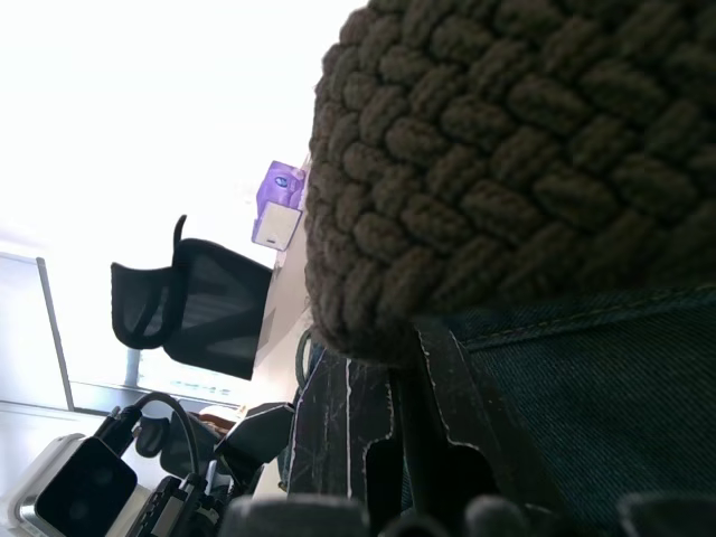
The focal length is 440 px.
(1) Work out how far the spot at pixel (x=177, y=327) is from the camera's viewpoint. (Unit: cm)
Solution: The depth is 114.1 centimetres.
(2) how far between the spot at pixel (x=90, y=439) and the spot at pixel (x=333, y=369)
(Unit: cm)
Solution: I'd say 21.0 centimetres.
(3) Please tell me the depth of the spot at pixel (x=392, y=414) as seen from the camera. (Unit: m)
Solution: Close to 0.062 metres.
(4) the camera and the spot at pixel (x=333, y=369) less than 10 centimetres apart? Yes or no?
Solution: yes
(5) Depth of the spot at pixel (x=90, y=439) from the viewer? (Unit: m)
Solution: Roughly 0.218 metres.
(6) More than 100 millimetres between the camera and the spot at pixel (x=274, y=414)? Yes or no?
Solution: yes
